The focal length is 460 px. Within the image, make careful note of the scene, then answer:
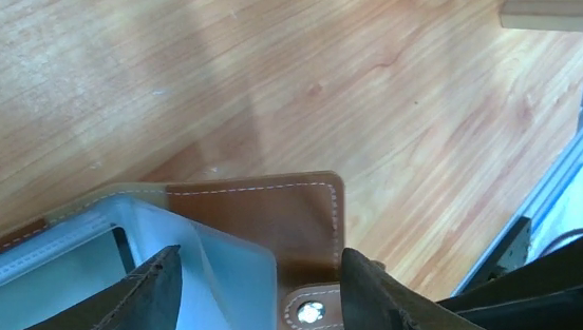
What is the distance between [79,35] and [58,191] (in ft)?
0.159

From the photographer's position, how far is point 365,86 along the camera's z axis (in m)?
0.245

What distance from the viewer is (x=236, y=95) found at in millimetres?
183

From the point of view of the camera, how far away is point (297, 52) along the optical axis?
20.2 centimetres

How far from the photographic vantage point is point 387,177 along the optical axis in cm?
28.3

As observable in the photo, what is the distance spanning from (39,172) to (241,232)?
6.5 centimetres

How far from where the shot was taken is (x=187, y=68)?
0.539ft

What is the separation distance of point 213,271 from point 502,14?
0.958ft

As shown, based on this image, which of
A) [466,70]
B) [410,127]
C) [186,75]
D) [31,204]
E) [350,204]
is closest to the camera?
[31,204]

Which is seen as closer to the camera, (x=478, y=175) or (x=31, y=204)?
(x=31, y=204)

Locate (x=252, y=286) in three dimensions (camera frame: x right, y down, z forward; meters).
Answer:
(-0.012, 0.038, 0.139)

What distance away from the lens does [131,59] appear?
0.148 metres

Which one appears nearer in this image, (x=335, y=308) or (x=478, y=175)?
(x=335, y=308)

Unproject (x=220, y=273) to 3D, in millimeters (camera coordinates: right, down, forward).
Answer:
(-23, 34, 140)

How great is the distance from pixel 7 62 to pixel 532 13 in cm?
31.9

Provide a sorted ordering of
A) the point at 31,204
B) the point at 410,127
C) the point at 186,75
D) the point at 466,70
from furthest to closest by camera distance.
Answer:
the point at 466,70, the point at 410,127, the point at 186,75, the point at 31,204

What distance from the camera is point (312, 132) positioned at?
0.730ft

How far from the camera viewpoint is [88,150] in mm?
145

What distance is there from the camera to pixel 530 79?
41.4 centimetres

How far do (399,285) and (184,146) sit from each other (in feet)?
0.319

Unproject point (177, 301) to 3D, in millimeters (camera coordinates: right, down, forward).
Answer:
(-34, 41, 132)

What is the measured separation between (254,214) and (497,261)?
0.394 metres

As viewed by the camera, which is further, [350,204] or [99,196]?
[350,204]
